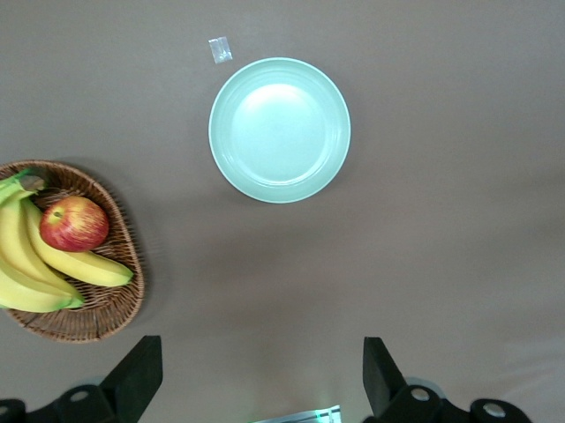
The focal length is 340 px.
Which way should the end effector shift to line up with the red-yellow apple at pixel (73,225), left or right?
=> Left
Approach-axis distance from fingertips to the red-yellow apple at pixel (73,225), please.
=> 27.0 cm
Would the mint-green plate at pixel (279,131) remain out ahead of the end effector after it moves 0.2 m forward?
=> Yes
